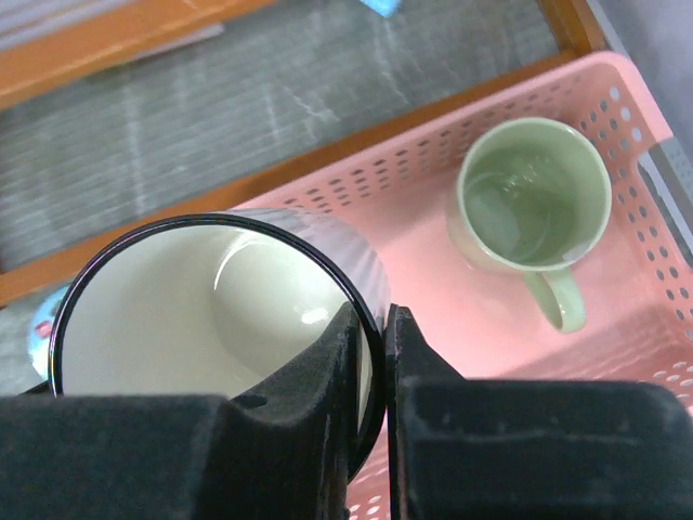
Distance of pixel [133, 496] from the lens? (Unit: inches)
1.2in

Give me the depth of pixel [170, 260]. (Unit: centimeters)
15.2cm

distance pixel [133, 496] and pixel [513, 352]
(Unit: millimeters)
329mm

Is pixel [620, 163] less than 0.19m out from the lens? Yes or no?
no

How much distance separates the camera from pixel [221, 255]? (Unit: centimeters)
17.5cm

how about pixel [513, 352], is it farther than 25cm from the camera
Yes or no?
yes

